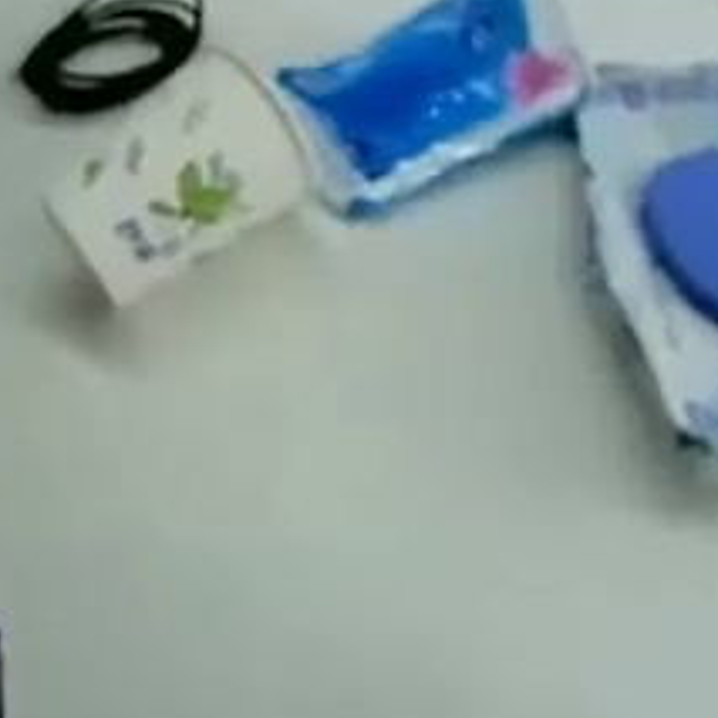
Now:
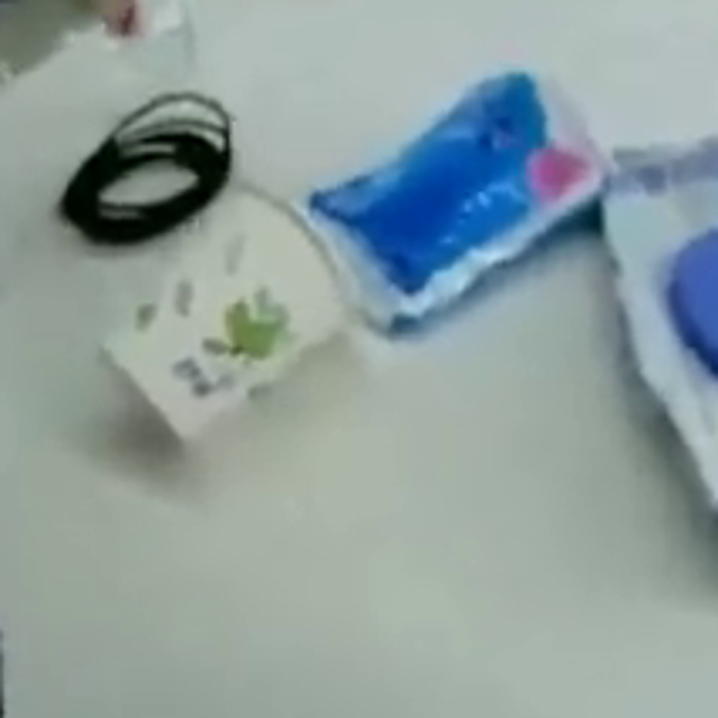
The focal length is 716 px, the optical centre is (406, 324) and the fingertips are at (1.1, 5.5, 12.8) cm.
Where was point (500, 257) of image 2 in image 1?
[469, 153]
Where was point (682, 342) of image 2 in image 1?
[651, 257]
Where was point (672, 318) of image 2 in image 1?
[642, 233]
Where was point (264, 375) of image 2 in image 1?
[211, 242]
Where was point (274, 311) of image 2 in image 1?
[227, 178]
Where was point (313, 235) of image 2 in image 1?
[279, 107]
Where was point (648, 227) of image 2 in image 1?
[624, 141]
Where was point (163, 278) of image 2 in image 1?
[116, 137]
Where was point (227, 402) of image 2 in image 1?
[170, 268]
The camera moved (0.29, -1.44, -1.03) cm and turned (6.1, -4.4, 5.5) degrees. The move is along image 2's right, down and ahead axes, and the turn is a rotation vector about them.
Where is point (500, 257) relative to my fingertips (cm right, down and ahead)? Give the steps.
Match in image 1: (469, 153)
Lens distortion: too large to triangulate
Estimated depth ≈ 29.5 cm
Right of the camera = (x − centre x) × depth ÷ focal length = (500 − 406) × 29.5 ÷ 716 = 3.9 cm
Down from the camera = (y − centre y) × depth ÷ focal length = (257 − 324) × 29.5 ÷ 716 = -2.8 cm
Offset = (right, down, depth) − fingertips = (3.9, -2.8, 29.5) − (1.1, 5.5, 12.8) = (2.8, -8.3, 16.7) cm
If I closed now, would that point be between the fingertips? no
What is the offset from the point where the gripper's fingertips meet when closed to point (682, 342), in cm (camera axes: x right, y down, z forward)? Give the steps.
Match in image 1: (651, 257)
Lens distortion: too large to triangulate
Estimated depth ≈ 24.3 cm
Right of the camera ≈ 9.9 cm
Down from the camera ≈ 0.6 cm
Offset = (right, down, depth) − fingertips = (9.9, 0.6, 24.3) − (1.1, 5.5, 12.8) = (8.8, -4.9, 11.5) cm
If I closed now, would that point be between the fingertips? no
